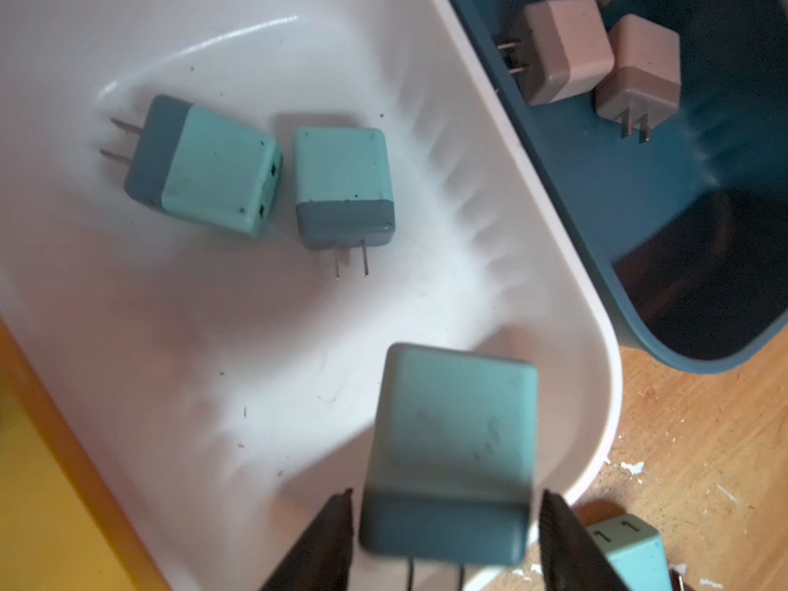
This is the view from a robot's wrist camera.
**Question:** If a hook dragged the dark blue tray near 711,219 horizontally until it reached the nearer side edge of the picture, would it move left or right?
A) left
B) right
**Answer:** B

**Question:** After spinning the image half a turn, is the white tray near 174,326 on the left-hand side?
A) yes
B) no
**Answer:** B

